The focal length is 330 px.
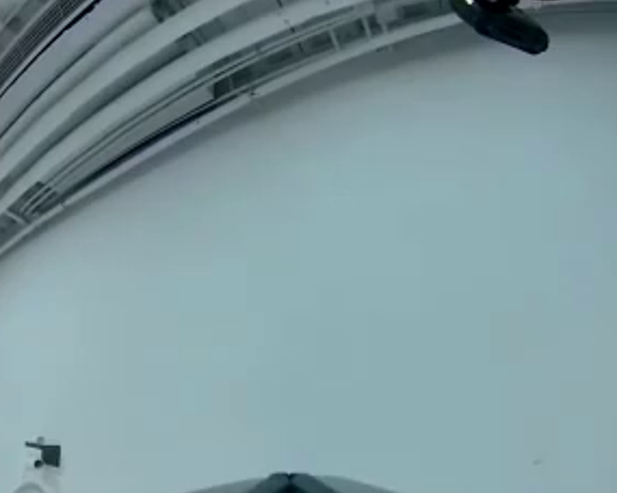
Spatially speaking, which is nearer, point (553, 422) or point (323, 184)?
point (553, 422)

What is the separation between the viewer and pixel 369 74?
1.354m

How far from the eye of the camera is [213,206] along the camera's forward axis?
1288mm

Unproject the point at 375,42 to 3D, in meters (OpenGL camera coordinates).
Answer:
(0.267, 0.815, -1.242)

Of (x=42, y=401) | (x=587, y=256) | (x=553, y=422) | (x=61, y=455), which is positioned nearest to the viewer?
(x=553, y=422)

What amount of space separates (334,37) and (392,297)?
112.0cm

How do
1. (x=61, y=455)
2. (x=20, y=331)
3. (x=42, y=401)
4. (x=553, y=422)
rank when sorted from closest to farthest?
(x=553, y=422) < (x=61, y=455) < (x=42, y=401) < (x=20, y=331)

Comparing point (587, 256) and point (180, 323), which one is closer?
point (587, 256)

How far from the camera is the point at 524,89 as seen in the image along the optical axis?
1.055 metres

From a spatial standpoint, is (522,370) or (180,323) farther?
(180,323)

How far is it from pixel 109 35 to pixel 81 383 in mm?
1475

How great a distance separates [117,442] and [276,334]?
727 millimetres

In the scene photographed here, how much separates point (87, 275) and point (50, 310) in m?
0.341

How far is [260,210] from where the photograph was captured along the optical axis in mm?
1177

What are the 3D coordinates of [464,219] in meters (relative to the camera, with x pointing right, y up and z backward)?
(0.433, 0.086, -0.891)

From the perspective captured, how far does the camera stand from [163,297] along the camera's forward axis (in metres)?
1.154

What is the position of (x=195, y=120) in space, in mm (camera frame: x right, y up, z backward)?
(-511, 606, -1481)

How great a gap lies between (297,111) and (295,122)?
0.231 ft

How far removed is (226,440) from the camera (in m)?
0.797

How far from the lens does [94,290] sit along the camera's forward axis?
1350mm

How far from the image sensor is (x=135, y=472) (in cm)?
83.3

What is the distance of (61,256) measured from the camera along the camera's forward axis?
5.356ft

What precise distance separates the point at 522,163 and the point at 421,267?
0.469 meters
